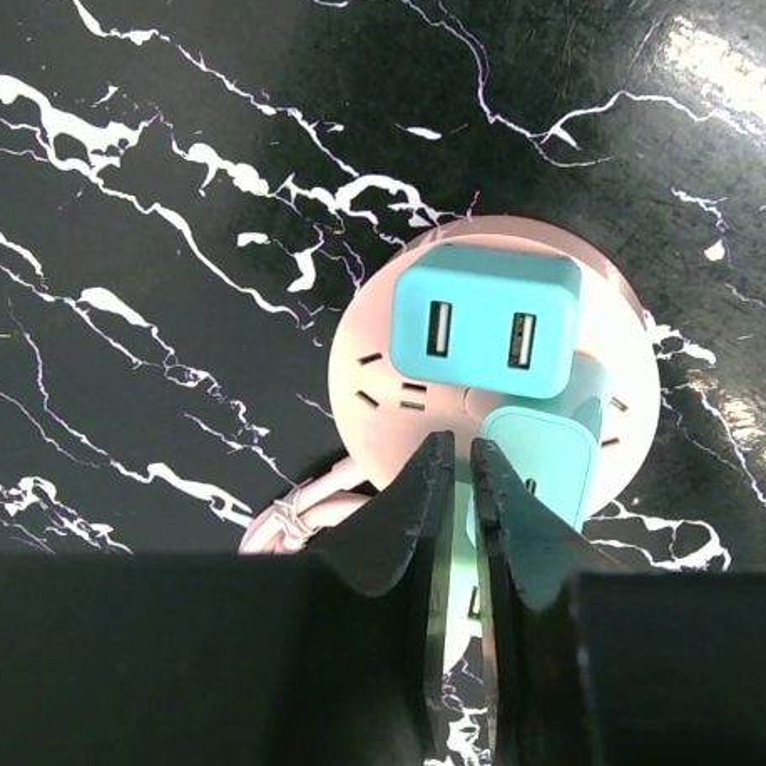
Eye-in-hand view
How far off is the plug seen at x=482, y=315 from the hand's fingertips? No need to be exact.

0.03 metres

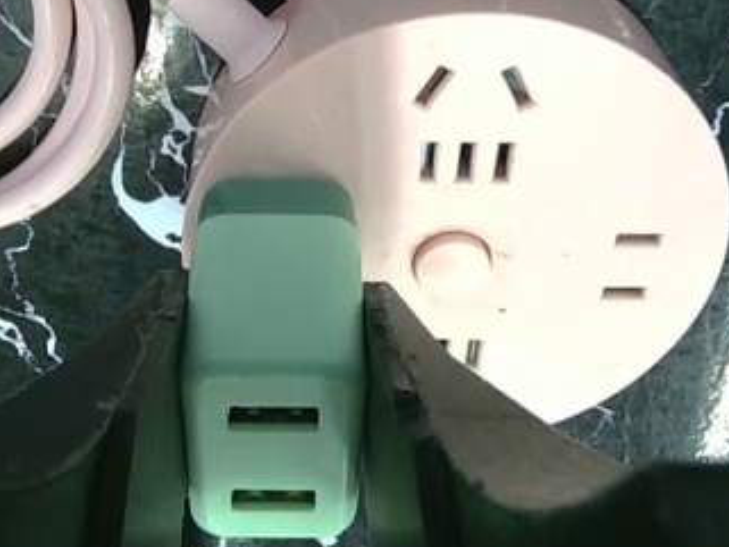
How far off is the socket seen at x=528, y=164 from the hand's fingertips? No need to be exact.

0.05 metres

